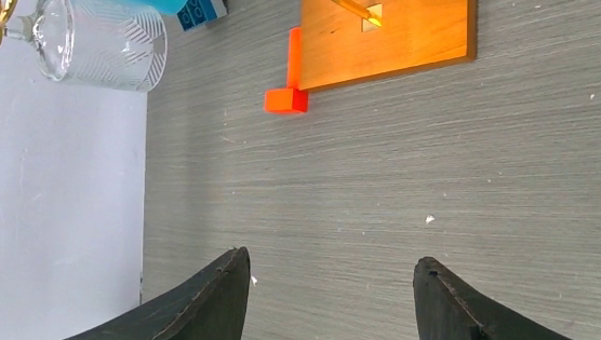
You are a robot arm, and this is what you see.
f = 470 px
Question: Judge whether the surface at x=506, y=166 lies more than 90 cm away from the camera. Return a boolean.
Answer: False

Question: So how far away from us is the surface at x=586, y=223 in this picture?
Answer: 33.8 cm

Question: Which object lies further away from the lens, the surface at x=230, y=232 or the surface at x=298, y=223?
Answer: The surface at x=230, y=232

Question: how far away is the surface at x=548, y=63 from the camera in this shot
Answer: 36.9 cm

